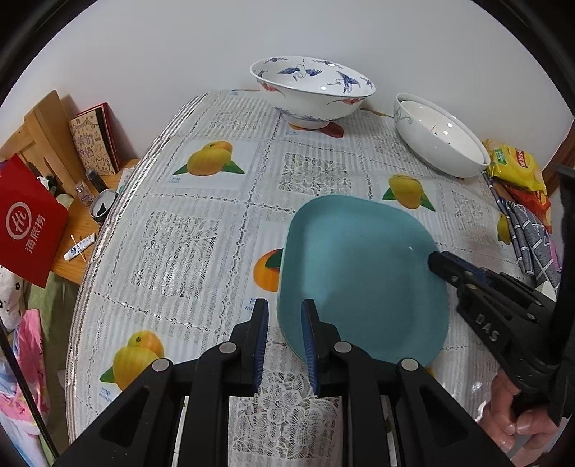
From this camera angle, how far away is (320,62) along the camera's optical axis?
0.274 meters

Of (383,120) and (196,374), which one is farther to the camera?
(383,120)

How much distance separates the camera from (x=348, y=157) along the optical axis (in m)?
0.263

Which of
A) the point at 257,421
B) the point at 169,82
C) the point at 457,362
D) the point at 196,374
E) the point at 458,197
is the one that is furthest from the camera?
the point at 169,82

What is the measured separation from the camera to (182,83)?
324 mm

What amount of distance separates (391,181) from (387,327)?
0.176 m

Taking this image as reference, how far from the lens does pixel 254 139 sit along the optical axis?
0.871 feet

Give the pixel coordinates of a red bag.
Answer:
[29,223]

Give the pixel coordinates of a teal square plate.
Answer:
(363, 277)

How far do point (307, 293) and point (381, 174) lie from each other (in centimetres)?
19.3

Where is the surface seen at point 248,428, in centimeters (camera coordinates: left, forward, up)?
(2.7, 12.8, -13.7)

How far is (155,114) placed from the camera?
0.386 m

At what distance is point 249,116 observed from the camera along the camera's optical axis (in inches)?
11.53

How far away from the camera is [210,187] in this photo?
223 mm

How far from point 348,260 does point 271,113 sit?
271 mm

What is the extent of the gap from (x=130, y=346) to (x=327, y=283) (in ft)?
0.582

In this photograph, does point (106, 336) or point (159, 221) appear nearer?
point (106, 336)

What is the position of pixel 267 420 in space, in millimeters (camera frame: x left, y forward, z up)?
(13, 132, -130)

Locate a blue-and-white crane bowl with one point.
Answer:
(313, 90)

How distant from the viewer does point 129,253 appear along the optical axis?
18.3 centimetres
